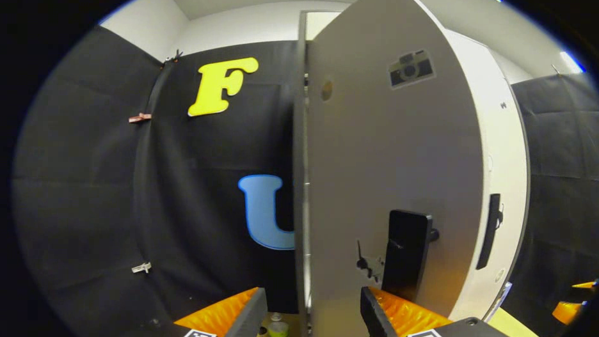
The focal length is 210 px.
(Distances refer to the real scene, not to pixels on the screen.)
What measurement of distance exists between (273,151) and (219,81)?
1.499 ft

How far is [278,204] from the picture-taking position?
68.7cm

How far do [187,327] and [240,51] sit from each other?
1061mm

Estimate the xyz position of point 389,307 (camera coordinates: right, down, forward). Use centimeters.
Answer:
(5.3, 9.3, 8.6)

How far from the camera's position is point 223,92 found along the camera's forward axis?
0.77 metres

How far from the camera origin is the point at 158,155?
715mm

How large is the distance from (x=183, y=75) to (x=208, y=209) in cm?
71.8

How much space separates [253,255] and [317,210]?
51.5 centimetres

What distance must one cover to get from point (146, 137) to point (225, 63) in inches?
19.82

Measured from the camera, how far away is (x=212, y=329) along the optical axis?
0.06 m

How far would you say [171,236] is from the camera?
684 mm

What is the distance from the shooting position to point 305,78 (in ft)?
1.13

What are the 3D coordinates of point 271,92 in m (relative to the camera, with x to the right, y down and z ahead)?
(-0.115, -0.344, 0.755)

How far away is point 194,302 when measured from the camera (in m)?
0.65

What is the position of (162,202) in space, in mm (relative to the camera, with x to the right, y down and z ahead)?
(-571, 134, 698)

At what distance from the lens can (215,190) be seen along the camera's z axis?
713 mm

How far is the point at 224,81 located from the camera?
0.77 meters

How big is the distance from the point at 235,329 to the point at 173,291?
0.95 metres
